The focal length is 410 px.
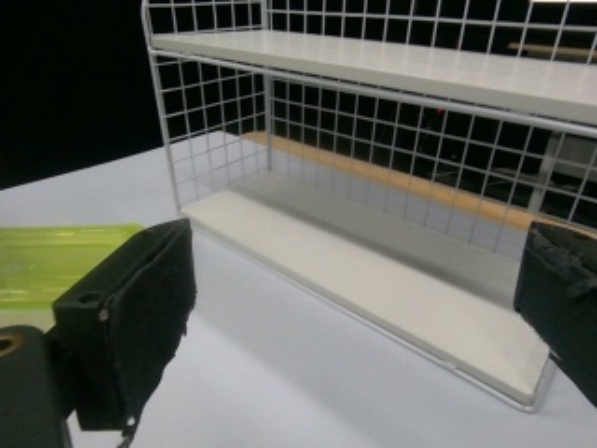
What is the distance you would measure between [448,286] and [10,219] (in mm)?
490

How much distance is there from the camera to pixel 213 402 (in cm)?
27.4

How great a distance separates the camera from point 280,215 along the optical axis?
0.467m

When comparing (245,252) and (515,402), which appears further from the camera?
(245,252)

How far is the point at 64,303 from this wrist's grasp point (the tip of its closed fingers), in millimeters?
69

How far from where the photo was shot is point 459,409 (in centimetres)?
26.8

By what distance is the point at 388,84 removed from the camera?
0.247m

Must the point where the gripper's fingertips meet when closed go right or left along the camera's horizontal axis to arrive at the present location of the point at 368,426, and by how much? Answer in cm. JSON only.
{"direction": "right", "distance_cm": 3.2}

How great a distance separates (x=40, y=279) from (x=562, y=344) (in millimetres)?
398

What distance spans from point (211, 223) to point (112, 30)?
0.590 metres

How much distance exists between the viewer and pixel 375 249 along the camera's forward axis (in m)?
0.406

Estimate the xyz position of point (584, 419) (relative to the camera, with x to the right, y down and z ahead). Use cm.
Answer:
(19.0, 12.9, 25.9)

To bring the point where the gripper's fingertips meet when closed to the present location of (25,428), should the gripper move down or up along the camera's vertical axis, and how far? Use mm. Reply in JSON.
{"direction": "down", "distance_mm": 17}

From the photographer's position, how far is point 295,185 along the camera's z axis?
1.755ft

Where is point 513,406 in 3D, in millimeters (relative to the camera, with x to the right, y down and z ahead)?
(146, 123, 267)

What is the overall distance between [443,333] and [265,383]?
0.139m

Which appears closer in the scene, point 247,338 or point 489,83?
point 489,83

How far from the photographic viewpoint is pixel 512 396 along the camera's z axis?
0.267 metres

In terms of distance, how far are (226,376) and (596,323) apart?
266 mm

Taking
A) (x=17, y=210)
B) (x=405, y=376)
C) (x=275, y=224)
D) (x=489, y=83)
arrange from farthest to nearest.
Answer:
(x=17, y=210) → (x=275, y=224) → (x=405, y=376) → (x=489, y=83)

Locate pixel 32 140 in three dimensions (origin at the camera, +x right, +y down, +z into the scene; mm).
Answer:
(-506, -158, 789)

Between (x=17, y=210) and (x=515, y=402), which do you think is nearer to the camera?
(x=515, y=402)

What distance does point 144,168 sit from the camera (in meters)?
0.616

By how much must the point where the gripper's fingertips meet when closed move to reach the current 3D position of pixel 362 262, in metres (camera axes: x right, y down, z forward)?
(0.049, 0.030, 0.276)

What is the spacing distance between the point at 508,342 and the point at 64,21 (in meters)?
0.878

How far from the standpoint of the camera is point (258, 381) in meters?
0.289

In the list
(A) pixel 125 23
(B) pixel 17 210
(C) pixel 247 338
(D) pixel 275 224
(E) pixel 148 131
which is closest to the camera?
(C) pixel 247 338
